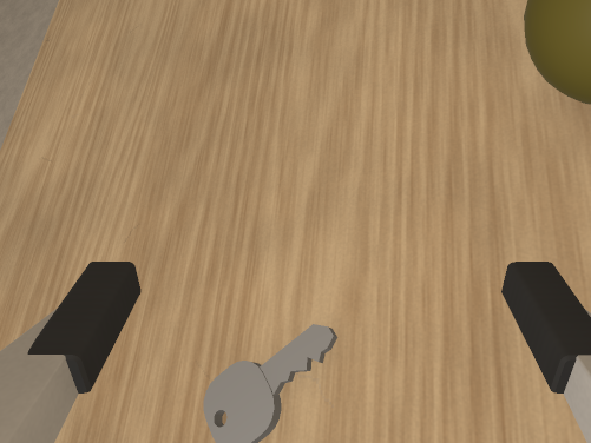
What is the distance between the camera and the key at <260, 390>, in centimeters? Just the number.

12.1

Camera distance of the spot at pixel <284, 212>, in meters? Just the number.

0.142

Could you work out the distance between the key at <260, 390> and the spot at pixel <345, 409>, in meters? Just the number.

0.022

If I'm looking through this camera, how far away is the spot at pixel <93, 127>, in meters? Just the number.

0.206

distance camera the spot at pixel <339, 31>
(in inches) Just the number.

6.3

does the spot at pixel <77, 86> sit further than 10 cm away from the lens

yes

